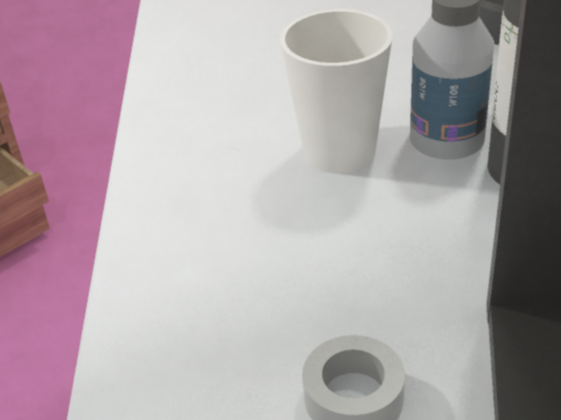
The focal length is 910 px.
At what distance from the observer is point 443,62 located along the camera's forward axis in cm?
57.8

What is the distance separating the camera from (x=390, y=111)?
2.212 ft

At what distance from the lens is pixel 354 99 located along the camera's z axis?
0.58 meters

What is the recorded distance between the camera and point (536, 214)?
454mm

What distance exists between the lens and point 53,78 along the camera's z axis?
2065 mm

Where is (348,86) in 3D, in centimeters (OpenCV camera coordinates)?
(4.2, -7.6, 56.7)

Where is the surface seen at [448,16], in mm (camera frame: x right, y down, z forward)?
(104, -120, 569)

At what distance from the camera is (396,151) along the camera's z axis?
2.087ft

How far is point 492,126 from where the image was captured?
59.0cm

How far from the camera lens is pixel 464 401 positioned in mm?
468

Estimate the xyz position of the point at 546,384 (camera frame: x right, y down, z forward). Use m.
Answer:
(0.133, 0.087, 0.455)

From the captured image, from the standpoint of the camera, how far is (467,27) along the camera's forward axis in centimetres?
57.4
